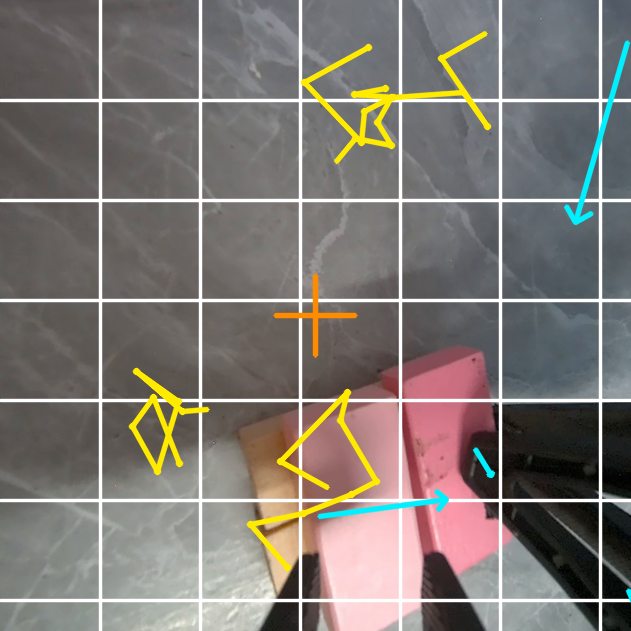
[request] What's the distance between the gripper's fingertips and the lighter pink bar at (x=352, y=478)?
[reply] 2.3 cm
